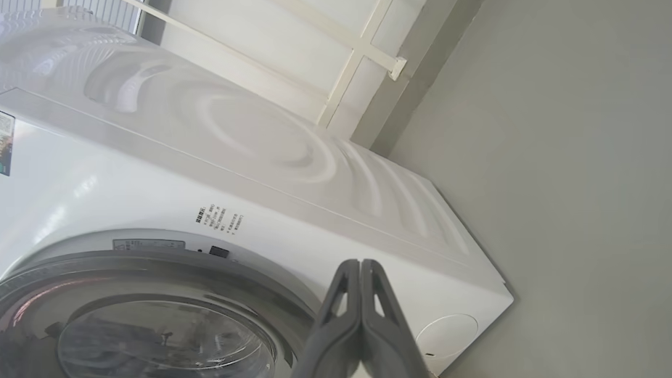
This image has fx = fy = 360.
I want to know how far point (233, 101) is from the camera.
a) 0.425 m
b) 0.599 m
b
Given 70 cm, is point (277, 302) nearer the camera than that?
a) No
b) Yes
b
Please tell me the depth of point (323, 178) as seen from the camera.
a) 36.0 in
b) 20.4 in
b
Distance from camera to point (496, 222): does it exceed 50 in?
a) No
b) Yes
a
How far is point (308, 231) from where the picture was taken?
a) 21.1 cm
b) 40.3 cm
b
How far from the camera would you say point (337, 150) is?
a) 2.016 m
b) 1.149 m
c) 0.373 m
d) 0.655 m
d
